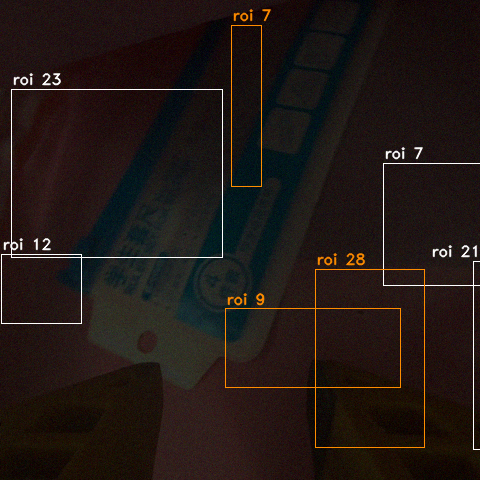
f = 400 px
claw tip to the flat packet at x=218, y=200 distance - 0.08 metres
